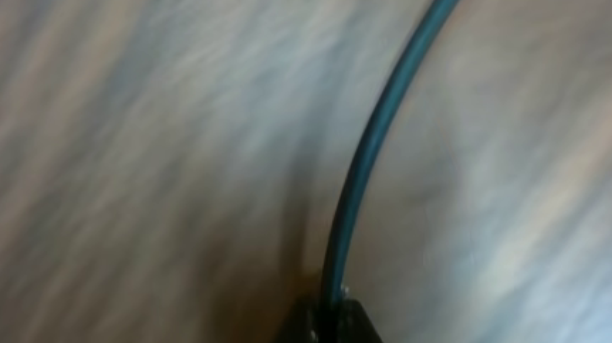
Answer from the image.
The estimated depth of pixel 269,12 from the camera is 10.2 cm.
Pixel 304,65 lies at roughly 10.1 cm from the camera.
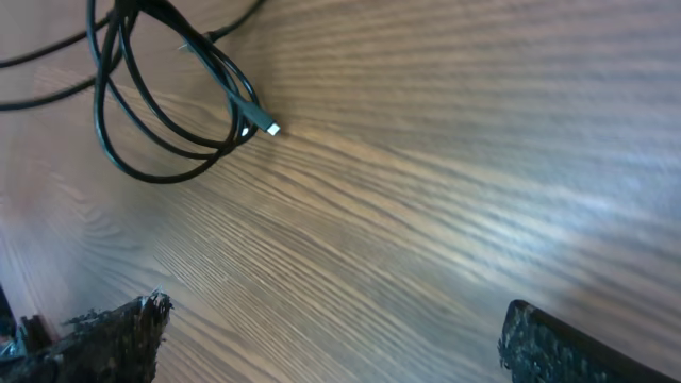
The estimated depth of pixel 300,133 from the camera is 24.9 cm.
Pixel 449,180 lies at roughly 18.2 cm from the camera.
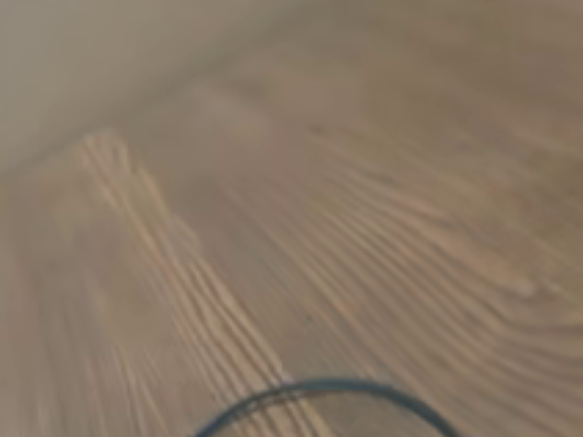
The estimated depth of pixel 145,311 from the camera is 53.9 cm.
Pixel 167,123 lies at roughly 77.1 cm from the camera.
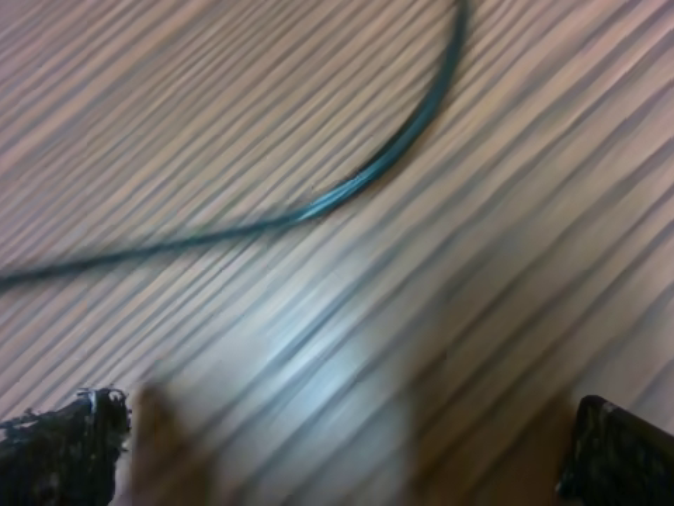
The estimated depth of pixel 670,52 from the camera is 10.8 cm.
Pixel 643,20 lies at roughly 11.1 cm from the camera.
